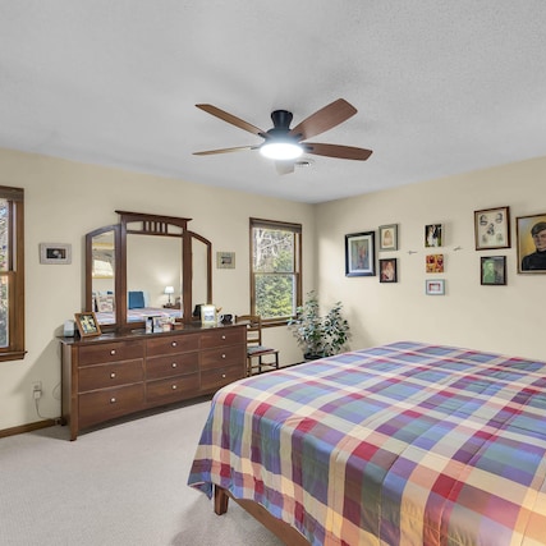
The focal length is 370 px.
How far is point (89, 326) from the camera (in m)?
3.49
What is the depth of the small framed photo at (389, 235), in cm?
488.3
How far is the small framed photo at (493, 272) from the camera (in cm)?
395.4
